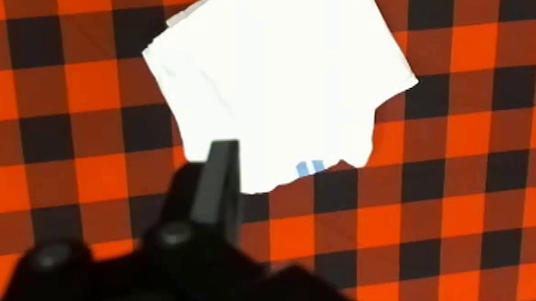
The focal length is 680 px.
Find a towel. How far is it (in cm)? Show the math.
Location: (276, 62)
Endpoints: (179, 130), (384, 22)
Size in pixels = √((384 − 179)² + (130 − 22)²) = 232 px
Actual size ≈ 19.5 cm
Depth = focal length × actual size / size in pixels = 680 × 19.5 / 232 = 57.2 cm
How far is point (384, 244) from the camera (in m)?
0.629
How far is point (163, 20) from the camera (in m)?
0.549
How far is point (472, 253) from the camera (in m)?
0.645
